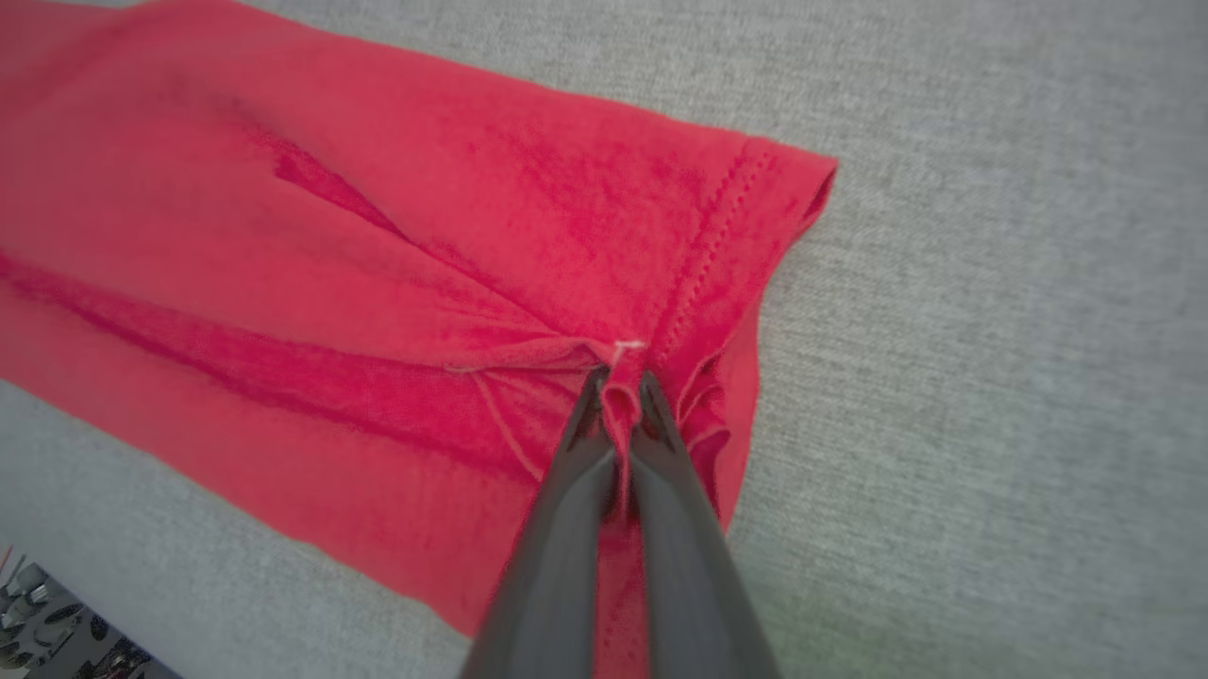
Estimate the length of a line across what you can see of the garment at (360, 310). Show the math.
True span ≈ 13.6 cm
Opposite edges: (301, 540), (426, 55)
Span in the image = √((426 − 301)² + (540 − 55)²) = 501 px
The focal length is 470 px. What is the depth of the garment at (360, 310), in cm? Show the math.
Distance = focal length × true span ÷ span in the image = 470 × 13.6 ÷ 501 = 12.8 cm
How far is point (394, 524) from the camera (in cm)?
11.8
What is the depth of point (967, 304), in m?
0.094
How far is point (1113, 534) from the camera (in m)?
0.084
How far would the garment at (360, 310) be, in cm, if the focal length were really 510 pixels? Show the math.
Distance = focal length × true span ÷ span in the image = 510 × 13.6 ÷ 501 = 13.8 cm
